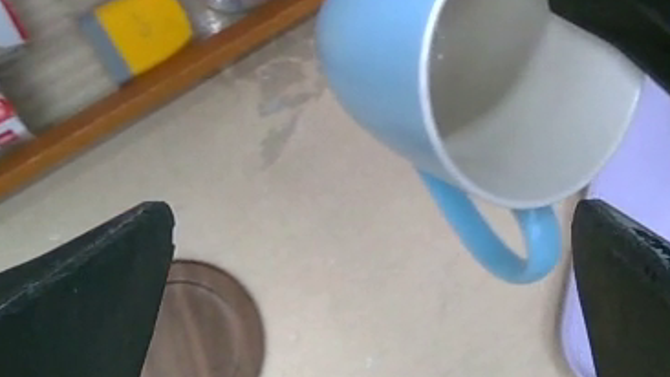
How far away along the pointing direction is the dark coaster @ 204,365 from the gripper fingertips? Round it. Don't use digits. Seven centimetres.
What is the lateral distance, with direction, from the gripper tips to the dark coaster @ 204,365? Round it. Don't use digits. Left: ten centimetres.
